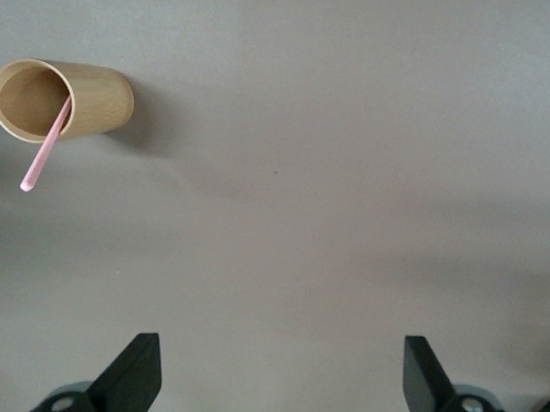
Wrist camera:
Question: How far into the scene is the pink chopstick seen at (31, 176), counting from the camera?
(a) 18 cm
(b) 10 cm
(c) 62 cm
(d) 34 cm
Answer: (d) 34 cm

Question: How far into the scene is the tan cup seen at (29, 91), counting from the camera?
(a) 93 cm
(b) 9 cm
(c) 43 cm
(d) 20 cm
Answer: (c) 43 cm

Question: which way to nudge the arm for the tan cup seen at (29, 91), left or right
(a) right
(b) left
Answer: (b) left

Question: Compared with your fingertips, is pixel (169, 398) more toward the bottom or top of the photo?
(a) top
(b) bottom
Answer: (b) bottom

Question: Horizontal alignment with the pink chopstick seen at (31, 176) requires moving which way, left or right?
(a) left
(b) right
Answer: (a) left

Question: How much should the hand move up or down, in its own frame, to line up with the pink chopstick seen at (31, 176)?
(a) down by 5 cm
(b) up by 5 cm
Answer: (b) up by 5 cm

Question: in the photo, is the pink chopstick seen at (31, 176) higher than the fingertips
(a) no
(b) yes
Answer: (b) yes

